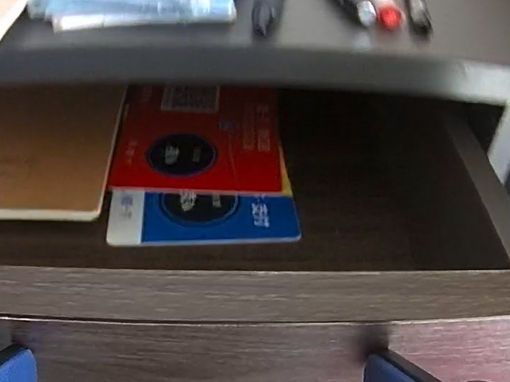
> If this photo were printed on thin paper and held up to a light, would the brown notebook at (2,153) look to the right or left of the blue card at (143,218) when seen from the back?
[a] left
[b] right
[b] right
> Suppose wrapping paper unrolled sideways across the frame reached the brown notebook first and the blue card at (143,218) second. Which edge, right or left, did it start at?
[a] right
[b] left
[b] left
